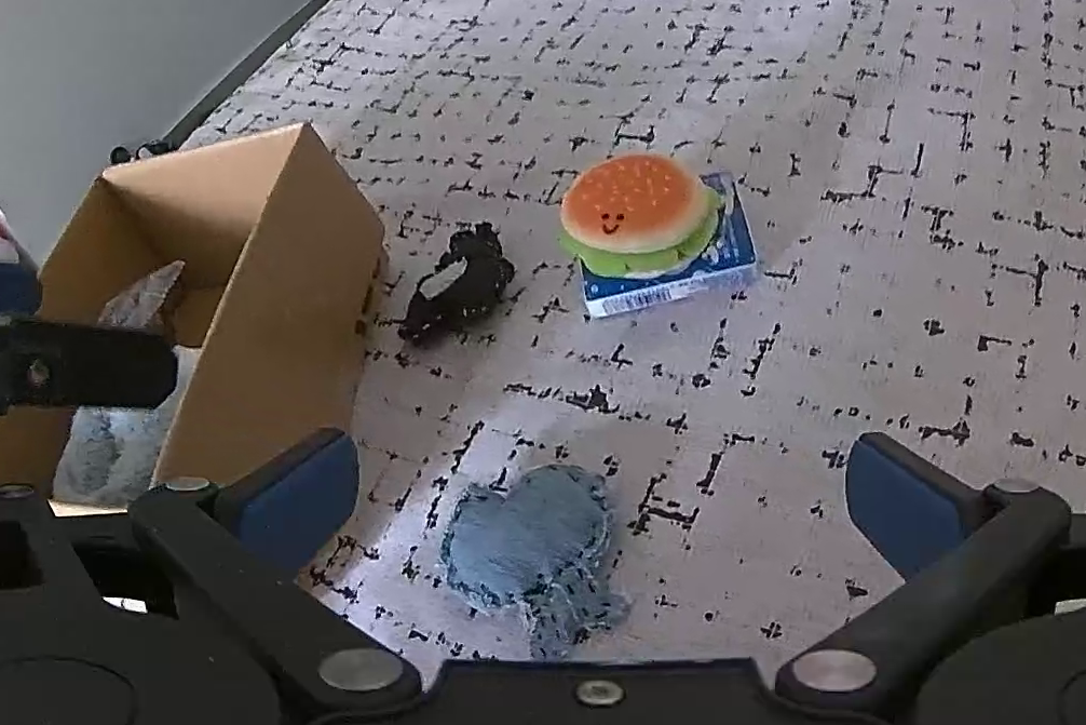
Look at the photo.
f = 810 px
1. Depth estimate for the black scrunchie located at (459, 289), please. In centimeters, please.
Roughly 35.9 centimeters
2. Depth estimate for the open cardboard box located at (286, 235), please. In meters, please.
Roughly 0.318 meters
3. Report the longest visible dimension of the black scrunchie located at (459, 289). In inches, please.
Roughly 2.6 inches
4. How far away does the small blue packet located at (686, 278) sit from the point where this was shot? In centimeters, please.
Roughly 32.7 centimeters
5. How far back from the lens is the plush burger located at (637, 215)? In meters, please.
Roughly 0.305 meters
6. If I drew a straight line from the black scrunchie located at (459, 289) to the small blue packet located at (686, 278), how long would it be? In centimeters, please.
Roughly 10.3 centimeters
